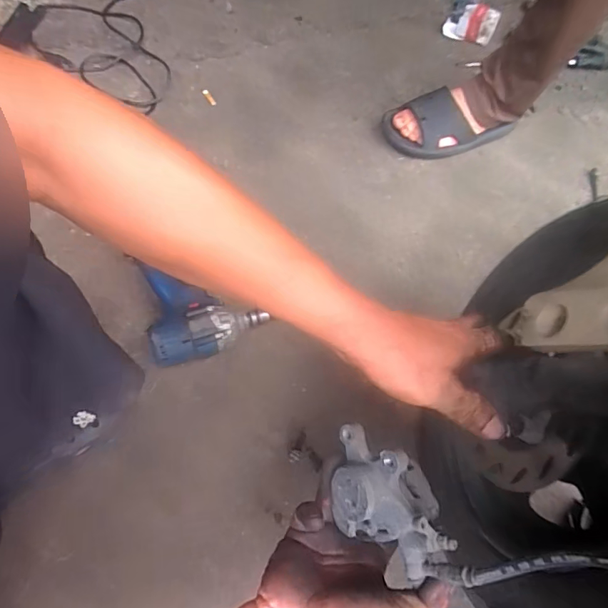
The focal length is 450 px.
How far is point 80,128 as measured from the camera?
0.677 feet

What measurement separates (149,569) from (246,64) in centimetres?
89.2

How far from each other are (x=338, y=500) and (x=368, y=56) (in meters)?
0.904

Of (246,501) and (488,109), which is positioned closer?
(246,501)

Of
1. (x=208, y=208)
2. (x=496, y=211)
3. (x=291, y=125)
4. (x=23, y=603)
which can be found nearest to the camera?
(x=208, y=208)

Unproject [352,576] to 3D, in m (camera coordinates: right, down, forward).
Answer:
(0.034, 0.189, 0.319)

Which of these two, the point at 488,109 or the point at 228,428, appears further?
the point at 488,109

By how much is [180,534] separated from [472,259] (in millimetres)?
556

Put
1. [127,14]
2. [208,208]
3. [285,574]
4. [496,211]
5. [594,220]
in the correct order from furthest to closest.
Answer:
[127,14] → [496,211] → [594,220] → [285,574] → [208,208]

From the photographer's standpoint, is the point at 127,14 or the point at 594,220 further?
the point at 127,14

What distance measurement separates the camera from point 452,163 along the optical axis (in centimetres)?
78.6

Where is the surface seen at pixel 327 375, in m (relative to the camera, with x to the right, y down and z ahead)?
(0.032, 0.094, 0.596)

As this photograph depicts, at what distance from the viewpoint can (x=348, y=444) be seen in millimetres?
355

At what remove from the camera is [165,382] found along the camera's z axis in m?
0.591

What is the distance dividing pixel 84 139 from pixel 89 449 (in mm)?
416

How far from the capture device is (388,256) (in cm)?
70.5

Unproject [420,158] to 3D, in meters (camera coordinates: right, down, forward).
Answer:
(0.206, -0.257, 0.787)

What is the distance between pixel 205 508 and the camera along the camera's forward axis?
1.754 ft

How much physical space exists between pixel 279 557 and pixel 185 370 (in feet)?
1.021

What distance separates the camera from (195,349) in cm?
56.8

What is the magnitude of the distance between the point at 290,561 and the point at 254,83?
0.857 meters

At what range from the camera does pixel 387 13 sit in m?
0.984

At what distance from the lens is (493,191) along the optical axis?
75.7 centimetres
